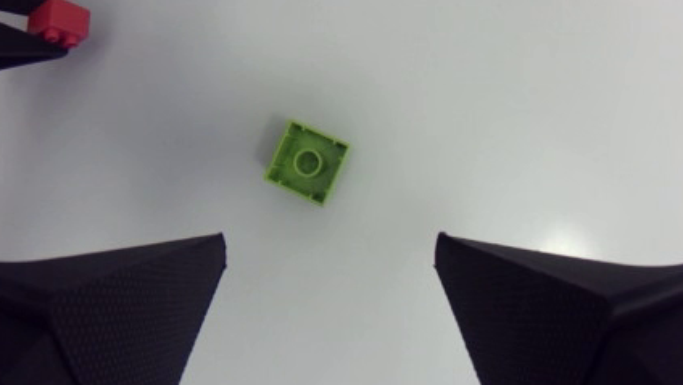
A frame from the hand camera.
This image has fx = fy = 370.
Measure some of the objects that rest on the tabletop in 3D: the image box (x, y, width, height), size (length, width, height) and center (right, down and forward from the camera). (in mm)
green toy brick: [264, 121, 86, 84], [32, 31, 22], [-16, -14, 178] mm

